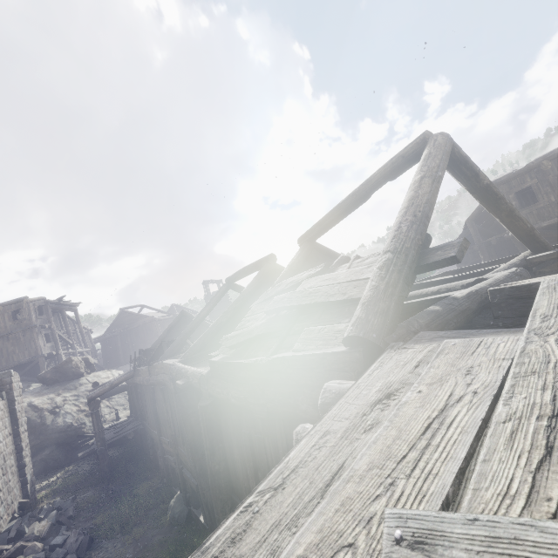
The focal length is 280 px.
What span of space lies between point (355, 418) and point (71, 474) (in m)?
20.7

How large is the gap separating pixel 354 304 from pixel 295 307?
4.29 feet

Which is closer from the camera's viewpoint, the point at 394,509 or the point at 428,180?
the point at 394,509

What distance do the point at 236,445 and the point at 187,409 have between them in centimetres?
318

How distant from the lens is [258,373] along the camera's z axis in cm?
440

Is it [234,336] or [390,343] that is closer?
[390,343]

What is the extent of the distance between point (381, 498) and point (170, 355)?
1313 cm

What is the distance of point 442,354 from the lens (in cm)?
192

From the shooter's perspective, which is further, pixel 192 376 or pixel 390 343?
pixel 192 376

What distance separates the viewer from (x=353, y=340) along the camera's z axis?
2781 mm

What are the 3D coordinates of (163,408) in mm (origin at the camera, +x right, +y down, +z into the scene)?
(-4435, 4971, 10711)

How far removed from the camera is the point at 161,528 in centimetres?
898

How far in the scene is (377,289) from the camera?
3.05 meters

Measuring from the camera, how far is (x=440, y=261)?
10.8 feet

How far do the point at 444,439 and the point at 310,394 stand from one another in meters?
2.18

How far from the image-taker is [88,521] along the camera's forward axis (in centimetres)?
1070

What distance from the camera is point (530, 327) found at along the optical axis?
5.31 ft

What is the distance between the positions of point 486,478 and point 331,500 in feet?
2.03

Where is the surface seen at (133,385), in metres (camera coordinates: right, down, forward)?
(-8.15, 5.99, 15.66)

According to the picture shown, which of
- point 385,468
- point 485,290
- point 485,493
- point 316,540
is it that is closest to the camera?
point 485,493

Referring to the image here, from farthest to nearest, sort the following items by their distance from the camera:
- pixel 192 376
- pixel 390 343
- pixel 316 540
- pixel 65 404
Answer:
pixel 65 404 → pixel 192 376 → pixel 390 343 → pixel 316 540

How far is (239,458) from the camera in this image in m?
5.47

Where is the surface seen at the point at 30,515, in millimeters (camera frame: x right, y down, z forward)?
(-9626, 9154, 10789)
